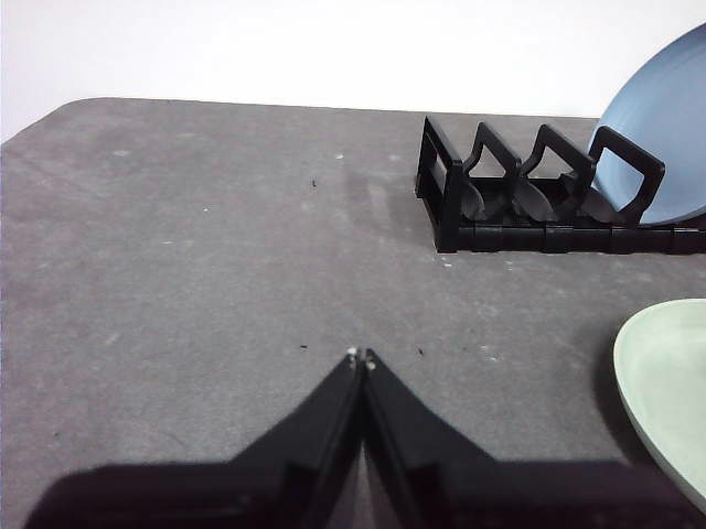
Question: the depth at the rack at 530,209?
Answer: It's 44.5 centimetres away.

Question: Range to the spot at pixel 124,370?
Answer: Close to 28.5 centimetres.

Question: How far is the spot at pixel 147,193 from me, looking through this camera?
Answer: About 47.5 centimetres from the camera.

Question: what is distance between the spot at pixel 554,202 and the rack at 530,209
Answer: 6.4 centimetres or so.

